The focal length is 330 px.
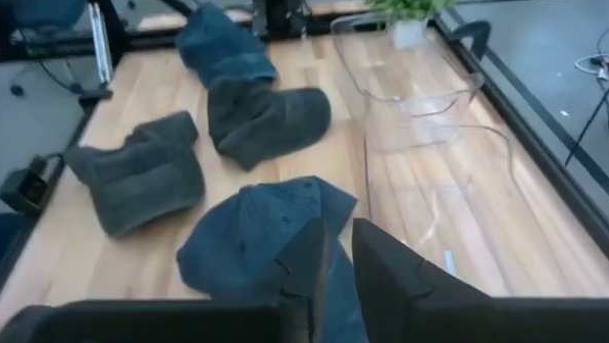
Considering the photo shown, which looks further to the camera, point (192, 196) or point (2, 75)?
point (2, 75)

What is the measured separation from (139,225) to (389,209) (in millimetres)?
337

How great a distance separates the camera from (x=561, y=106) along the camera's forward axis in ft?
5.983

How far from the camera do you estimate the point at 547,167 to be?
46.6cm

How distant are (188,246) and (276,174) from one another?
0.177 meters

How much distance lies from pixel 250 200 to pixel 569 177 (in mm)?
436

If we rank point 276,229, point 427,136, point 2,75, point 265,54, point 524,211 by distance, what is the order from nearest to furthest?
point 276,229 < point 524,211 < point 427,136 < point 265,54 < point 2,75

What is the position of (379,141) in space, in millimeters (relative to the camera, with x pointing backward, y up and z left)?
(-532, 48, -121)

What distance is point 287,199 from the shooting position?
381mm

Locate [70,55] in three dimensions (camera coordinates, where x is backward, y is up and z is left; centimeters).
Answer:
(-76.1, 26.3, 53.1)

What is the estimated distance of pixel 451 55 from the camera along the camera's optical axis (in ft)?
2.263

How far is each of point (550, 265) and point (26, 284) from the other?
62.5cm

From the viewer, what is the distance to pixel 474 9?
2.667m

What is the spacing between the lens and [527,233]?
0.410 metres

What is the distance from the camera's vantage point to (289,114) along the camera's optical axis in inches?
20.50

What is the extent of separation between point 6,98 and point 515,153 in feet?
8.876

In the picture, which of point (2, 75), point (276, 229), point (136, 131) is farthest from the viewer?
point (2, 75)

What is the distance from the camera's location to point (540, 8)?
8.613ft

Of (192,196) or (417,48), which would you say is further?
(417,48)

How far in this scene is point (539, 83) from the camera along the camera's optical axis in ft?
6.487

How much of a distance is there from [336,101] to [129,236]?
0.396 m

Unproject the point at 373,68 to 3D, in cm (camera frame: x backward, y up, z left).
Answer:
(-67.1, 20.8, -14.1)
